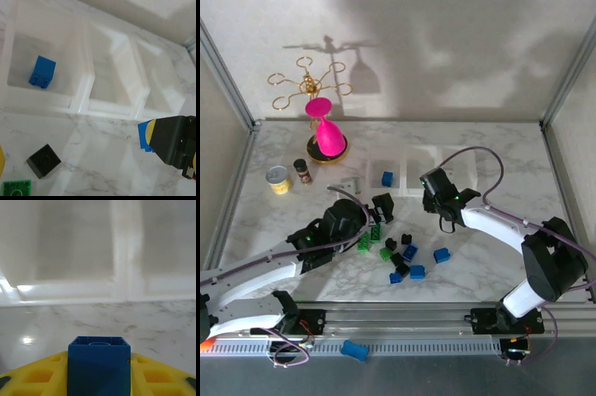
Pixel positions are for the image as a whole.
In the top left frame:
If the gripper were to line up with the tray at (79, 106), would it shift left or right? left
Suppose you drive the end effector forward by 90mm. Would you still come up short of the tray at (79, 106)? Yes
